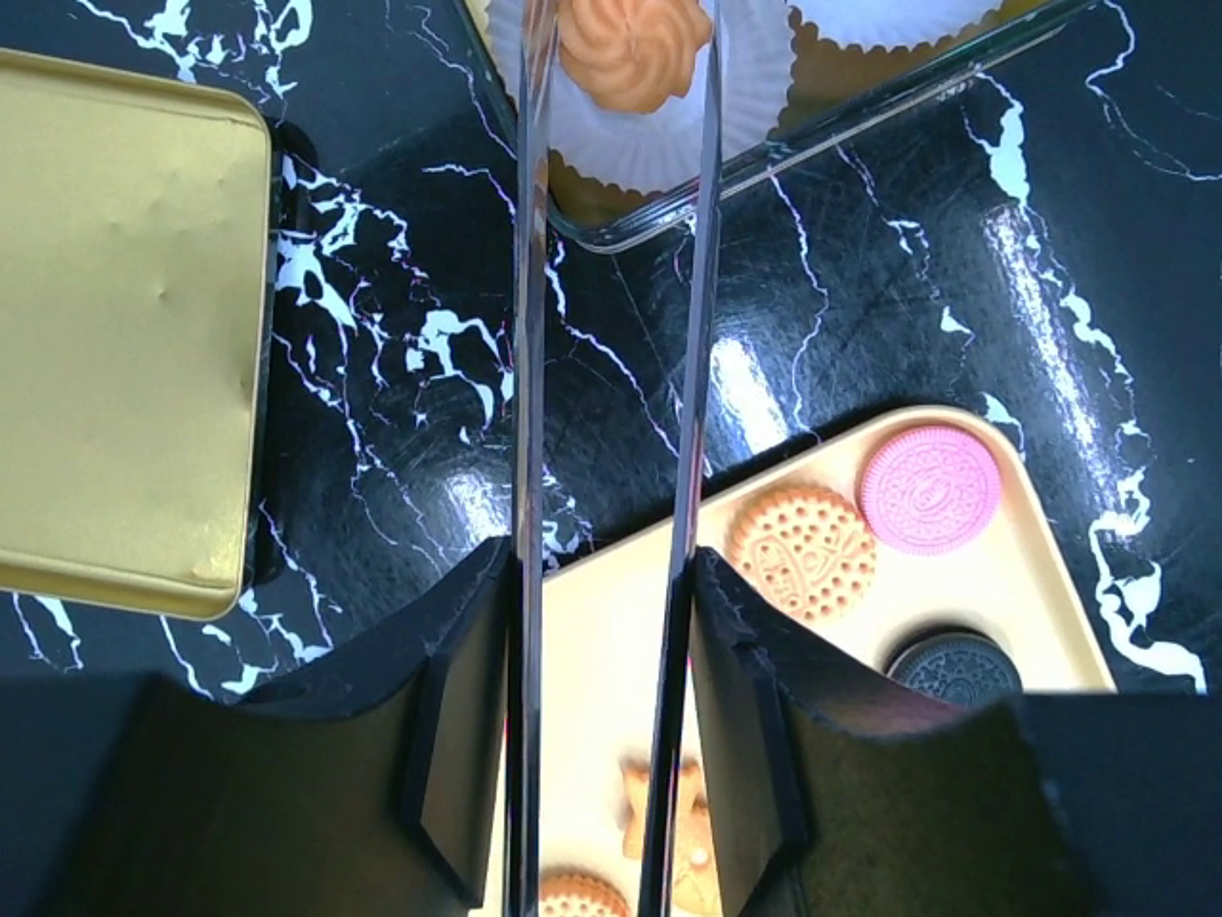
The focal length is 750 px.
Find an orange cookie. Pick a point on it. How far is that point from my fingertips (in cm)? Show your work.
Where the fingertips would meet: at (604, 562), depth ≈ 14.9 cm
Orange cookie: at (804, 545), depth ≈ 24.7 cm
Ahead = object depth - fingertip depth = 24.7 - 14.9 = 9.8 cm
Right of the fingertips ≈ 6.5 cm
Down from the fingertips ≈ 0.7 cm
Distance = √(ahead² + right² + down²) = √(9.8² + 6.5² + 0.7²) = 11.8 cm
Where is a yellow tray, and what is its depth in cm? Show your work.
Location: (134, 176)
Opposite edges: (135, 75), (135, 608)
Size in pixels = 608 - 75 = 533 px
True size ≈ 17.8 cm
Distance = focal length · true size / size in pixels = 750 · 17.8 / 533 = 25.0 cm
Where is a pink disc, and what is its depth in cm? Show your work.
Location: (930, 486)
Opposite edges: (867, 522), (994, 459)
Size in pixels = √((994 - 867)² + (522 - 459)²) = 142 px
True size ≈ 4.5 cm
Distance = focal length · true size / size in pixels = 750 · 4.5 / 142 = 23.8 cm
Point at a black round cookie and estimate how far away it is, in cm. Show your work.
Location: (965, 669)
Opposite edges: (899, 656), (1020, 680)
Size in pixels = √((1020 - 899)² + (680 - 656)²) = 123 px
True size ≈ 4.2 cm
Distance = focal length · true size / size in pixels = 750 · 4.2 / 123 = 25.6 cm
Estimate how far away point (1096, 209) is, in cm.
23.5
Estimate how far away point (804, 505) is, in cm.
24.4
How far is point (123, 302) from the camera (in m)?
0.25
